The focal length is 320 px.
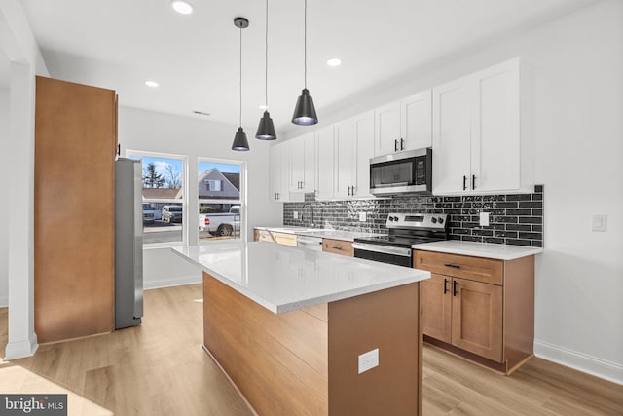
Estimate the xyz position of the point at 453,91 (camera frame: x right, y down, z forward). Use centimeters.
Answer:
(128, -105, 289)

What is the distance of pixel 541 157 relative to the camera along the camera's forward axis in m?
2.61

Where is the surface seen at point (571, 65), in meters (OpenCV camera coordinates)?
(2.01, -1.09, 2.46)

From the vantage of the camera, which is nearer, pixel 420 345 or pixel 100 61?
pixel 420 345

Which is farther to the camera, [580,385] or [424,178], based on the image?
[424,178]

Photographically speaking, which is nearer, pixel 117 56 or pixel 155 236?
pixel 117 56

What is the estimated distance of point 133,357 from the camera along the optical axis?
2635mm

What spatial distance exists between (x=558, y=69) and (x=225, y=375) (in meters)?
3.47

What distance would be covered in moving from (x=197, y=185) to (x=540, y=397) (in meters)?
4.86

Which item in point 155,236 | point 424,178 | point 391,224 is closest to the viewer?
point 424,178

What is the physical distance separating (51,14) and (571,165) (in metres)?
4.15

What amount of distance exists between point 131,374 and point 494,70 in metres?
3.66

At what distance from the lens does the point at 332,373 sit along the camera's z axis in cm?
132

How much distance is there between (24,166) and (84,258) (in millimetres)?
929

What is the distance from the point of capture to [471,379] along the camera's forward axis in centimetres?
228

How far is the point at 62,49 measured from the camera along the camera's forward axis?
9.76ft

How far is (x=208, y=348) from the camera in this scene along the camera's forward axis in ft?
8.85

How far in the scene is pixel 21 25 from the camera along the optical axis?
7.66ft

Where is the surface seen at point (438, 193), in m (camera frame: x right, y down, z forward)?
(1.21, -0.14, 3.05)

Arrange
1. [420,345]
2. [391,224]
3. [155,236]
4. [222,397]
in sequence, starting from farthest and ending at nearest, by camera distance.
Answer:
[155,236] > [391,224] > [222,397] > [420,345]

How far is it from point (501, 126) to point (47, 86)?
3888mm

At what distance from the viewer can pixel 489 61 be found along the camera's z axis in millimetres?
2961

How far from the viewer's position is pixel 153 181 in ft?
16.2
